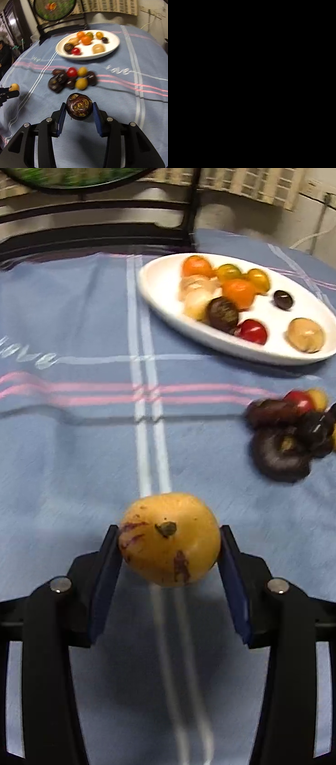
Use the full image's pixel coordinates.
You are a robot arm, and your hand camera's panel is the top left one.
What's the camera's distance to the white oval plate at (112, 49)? Approx. 0.217 metres.
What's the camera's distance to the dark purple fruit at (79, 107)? Approx. 0.107 metres.
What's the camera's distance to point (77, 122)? Approx. 0.147 metres.
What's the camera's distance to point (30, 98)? Approx. 0.206 metres.
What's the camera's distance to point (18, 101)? Approx. 0.203 metres.
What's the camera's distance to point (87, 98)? Approx. 0.117 metres.
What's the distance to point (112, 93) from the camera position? Approx. 0.171 metres.
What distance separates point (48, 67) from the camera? Approx. 0.274 metres.
